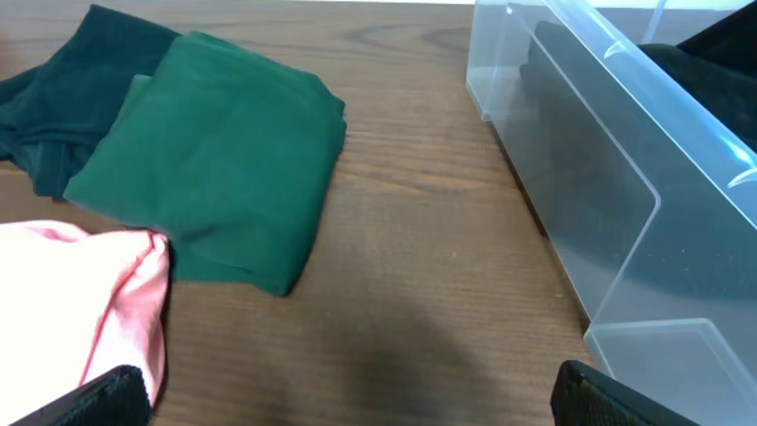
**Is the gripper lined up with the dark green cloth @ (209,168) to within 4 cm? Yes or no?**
no

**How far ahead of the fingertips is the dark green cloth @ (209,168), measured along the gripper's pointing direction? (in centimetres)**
15.9

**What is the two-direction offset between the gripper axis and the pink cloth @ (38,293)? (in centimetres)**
14.2 left and 4.1 down

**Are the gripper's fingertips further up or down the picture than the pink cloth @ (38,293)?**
down

